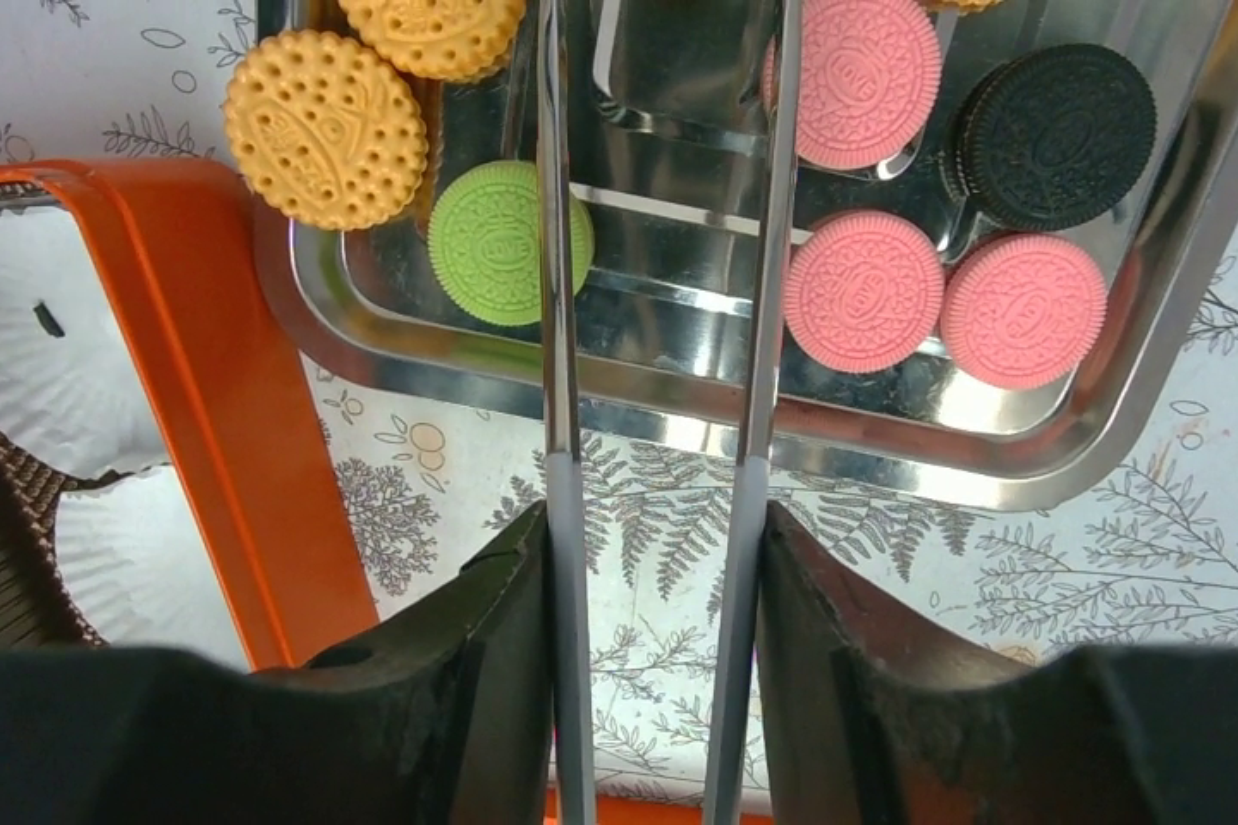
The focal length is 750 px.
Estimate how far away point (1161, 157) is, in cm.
19.8
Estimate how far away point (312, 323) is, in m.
0.216
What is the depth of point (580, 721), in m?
0.119
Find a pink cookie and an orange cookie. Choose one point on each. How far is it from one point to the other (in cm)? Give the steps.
Pink cookie: at (867, 279), depth ~ 20.7 cm
Orange cookie: at (325, 128), depth ~ 18.7 cm
Offset in the image plane ~ 14.7 cm
Depth offset = 20.7 - 18.7 = 2.0 cm
Total distance = sqrt(offset in the image plane**2 + depth offset**2) = sqrt(14.7**2 + 2.0**2) = 14.8 cm
